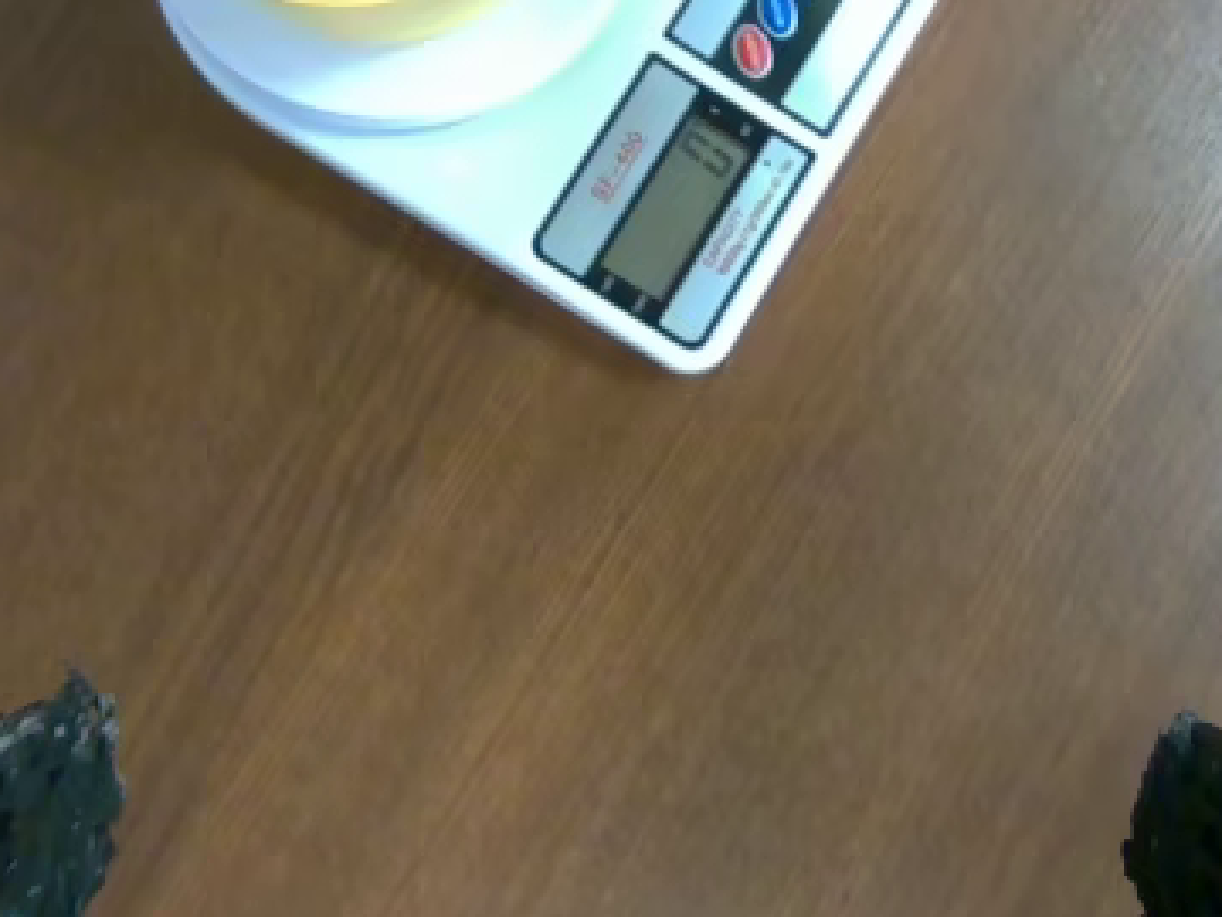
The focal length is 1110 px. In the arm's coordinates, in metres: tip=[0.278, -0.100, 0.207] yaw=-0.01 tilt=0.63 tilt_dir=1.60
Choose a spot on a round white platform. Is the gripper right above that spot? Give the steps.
Round white platform: pixel (419, 86)
Going straight down, the gripper lands at: (658, 638)
Gap right in the picture: about -0.065 m
Gap up in the picture: about 0.146 m
Picture right, in the arm's axes = (cos(yaw), sin(yaw)) = (cos(-0.01), sin(-0.01)) = (1.000, -0.010)
Picture up, in the arm's axes = (-sin(yaw), cos(yaw)) = (0.010, 1.000)
Move = gap right * picture right + gap up * picture up = -0.065 * (1.000, -0.010) + 0.146 * (0.010, 1.000) = (-0.064, 0.147) m
New position = tip + move = (0.278, -0.100) + (-0.064, 0.147) = (0.214, 0.047) m
Distance to move = sqrt((-0.064)^2 + 0.147^2) = 0.160 m
Lined up (within 0.02 m)? 0.160 >= 0.02, so no
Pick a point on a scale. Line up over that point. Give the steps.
Scale: pixel (616, 130)
Going straight down, the gripper lands at: (658, 638)
Gap right in the picture: about -0.012 m
Gap up in the picture: about 0.140 m
Picture right, in the arm's axes = (cos(yaw), sin(yaw)) = (cos(-0.01), sin(-0.01)) = (1.000, -0.010)
Picture up, in the arm's axes = (-sin(yaw), cos(yaw)) = (0.010, 1.000)
Move = gap right * picture right + gap up * picture up = -0.012 * (1.000, -0.010) + 0.140 * (0.010, 1.000) = (-0.011, 0.140) m
New position = tip + move = (0.278, -0.100) + (-0.011, 0.140) = (0.267, 0.040) m
Distance to move = sqrt((-0.011)^2 + 0.140^2) = 0.140 m
Lined up to begin with (within 0.02 m)? 0.140 >= 0.02, so no
